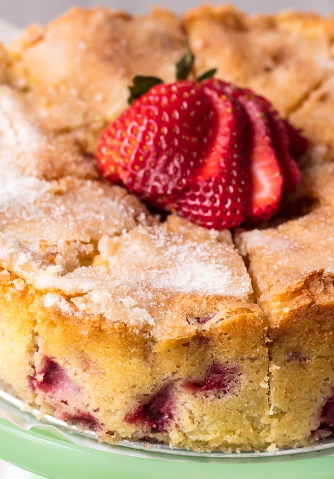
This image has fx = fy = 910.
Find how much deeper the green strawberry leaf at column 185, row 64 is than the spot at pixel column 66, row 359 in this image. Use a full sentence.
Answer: Measured from the camera, the green strawberry leaf at column 185, row 64 sits behind the spot at pixel column 66, row 359 by 5.3 centimetres.
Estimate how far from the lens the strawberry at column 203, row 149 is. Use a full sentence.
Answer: From where the picture was taken, the strawberry at column 203, row 149 is about 23.6 centimetres away.
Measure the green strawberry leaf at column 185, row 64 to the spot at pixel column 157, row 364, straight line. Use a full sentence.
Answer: The estimated distance from the spot at pixel column 157, row 364 to the green strawberry leaf at column 185, row 64 is 9.7 centimetres.
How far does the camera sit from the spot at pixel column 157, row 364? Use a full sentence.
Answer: The distance between the lens and the spot at pixel column 157, row 364 is 20.4 centimetres.
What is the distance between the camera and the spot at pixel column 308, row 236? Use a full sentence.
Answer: The photo places the spot at pixel column 308, row 236 at a depth of 22.8 centimetres.
